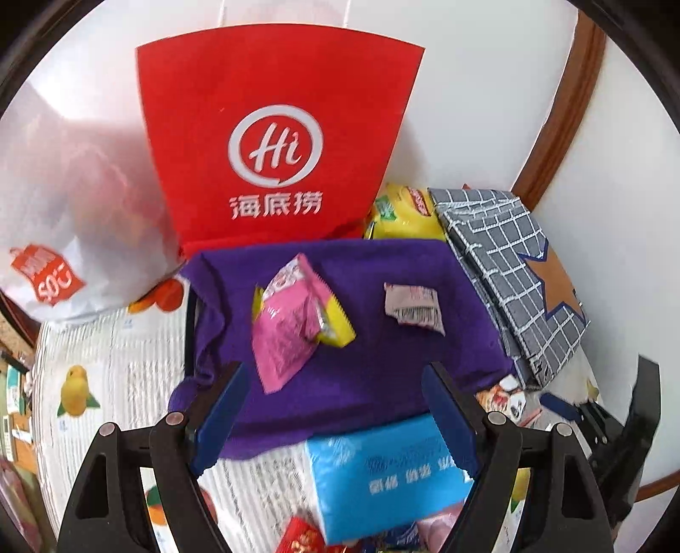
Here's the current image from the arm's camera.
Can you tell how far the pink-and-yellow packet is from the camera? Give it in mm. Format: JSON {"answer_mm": 219}
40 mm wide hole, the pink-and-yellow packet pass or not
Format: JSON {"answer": false}
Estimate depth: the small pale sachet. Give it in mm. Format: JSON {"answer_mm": 288}
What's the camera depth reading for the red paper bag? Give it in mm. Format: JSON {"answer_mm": 184}
